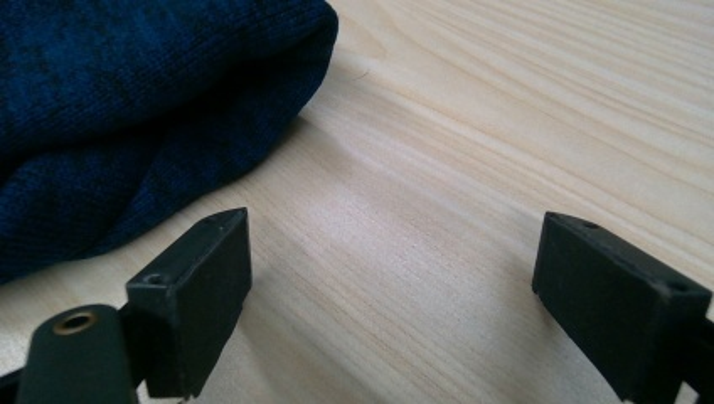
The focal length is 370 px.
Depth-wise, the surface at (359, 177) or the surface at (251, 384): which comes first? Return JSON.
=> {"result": "surface at (251, 384)"}
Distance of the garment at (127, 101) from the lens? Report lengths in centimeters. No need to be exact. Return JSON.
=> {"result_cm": 10}
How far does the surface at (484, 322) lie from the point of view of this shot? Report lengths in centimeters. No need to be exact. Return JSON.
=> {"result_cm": 10}
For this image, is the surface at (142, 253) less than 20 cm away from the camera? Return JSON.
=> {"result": true}
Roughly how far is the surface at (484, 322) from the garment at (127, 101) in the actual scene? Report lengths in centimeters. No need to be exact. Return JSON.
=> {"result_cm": 11}
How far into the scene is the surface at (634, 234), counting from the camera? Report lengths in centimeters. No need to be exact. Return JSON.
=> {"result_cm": 11}
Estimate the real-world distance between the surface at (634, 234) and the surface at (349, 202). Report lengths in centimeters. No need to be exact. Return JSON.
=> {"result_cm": 9}
